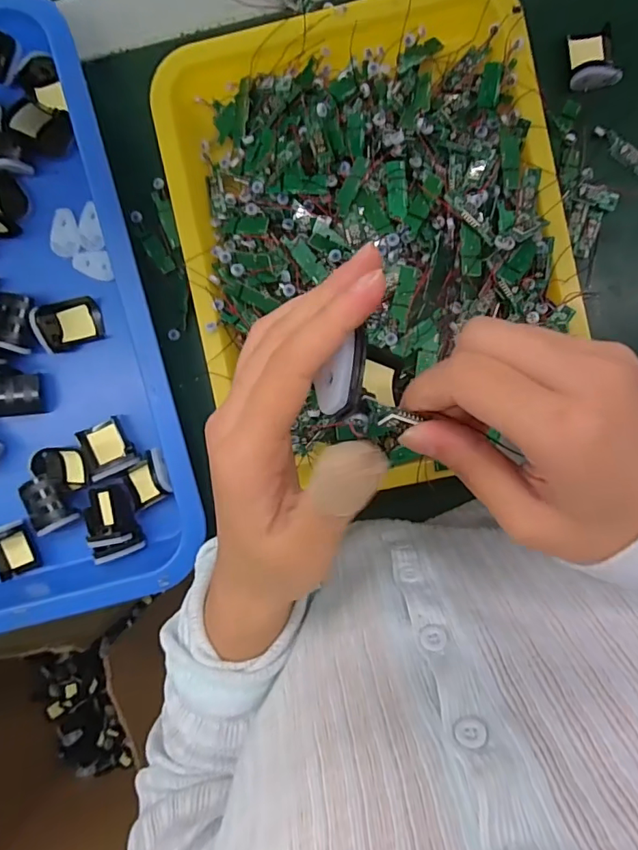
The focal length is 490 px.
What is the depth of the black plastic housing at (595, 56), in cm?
34.6
